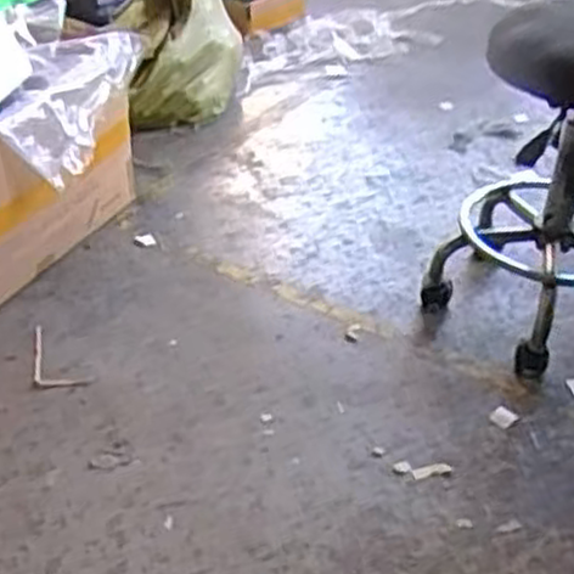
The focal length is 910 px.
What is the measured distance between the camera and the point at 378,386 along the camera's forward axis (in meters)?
1.474

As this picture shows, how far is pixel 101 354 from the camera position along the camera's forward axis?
149.9 centimetres

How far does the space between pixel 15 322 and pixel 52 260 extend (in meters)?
0.163

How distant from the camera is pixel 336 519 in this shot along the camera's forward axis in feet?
4.139

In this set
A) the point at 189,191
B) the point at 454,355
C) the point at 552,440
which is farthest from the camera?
the point at 189,191

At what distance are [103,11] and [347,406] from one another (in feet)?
3.317

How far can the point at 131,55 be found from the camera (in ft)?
5.440

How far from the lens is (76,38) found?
5.533ft

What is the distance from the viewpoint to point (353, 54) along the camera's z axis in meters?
2.502

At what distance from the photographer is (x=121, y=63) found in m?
1.635

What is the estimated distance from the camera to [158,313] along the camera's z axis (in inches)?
63.05

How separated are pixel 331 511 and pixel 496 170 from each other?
3.406 feet

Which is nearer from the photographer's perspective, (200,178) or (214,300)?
(214,300)

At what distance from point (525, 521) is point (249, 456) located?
391mm

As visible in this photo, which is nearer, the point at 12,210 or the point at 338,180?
the point at 12,210

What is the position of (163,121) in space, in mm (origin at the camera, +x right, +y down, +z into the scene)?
(-289, -387, 2088)

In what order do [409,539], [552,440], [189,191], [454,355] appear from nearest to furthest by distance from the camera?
1. [409,539]
2. [552,440]
3. [454,355]
4. [189,191]

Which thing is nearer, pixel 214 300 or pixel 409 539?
pixel 409 539

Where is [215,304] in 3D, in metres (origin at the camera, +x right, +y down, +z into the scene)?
(-0.130, 0.032, 1.633)

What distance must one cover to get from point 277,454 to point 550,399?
442 mm

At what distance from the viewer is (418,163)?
81.01 inches

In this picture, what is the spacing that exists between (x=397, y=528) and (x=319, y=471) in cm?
14.1

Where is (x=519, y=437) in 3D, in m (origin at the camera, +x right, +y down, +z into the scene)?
(0.347, 0.226, 1.408)
